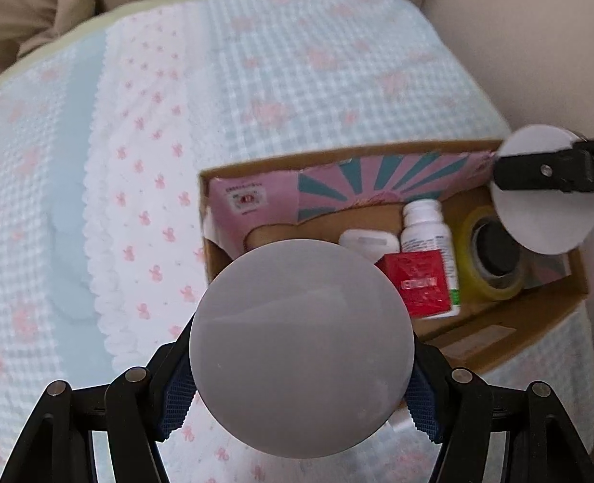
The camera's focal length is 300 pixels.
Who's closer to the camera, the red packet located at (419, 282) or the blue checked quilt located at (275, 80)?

the red packet

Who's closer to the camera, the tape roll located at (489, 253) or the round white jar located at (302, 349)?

the round white jar

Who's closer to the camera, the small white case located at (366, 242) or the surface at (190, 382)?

the surface at (190, 382)

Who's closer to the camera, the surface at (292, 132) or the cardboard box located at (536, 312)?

the cardboard box located at (536, 312)

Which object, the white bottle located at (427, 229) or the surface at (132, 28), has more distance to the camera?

the surface at (132, 28)

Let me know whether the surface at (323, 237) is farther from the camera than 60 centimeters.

no

